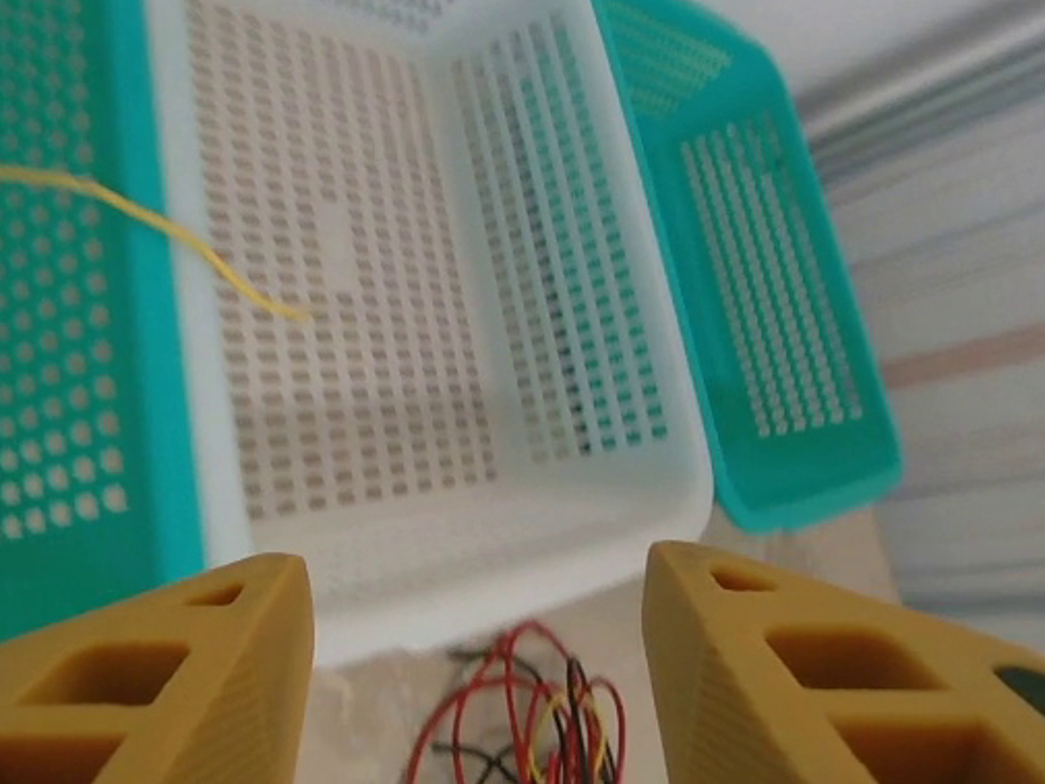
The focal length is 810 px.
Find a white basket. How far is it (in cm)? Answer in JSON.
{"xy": [396, 135], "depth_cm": 46.6}
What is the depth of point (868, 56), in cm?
83.9
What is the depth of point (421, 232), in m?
0.454
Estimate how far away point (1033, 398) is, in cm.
73.9
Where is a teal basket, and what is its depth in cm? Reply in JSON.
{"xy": [799, 427], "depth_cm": 61.1}
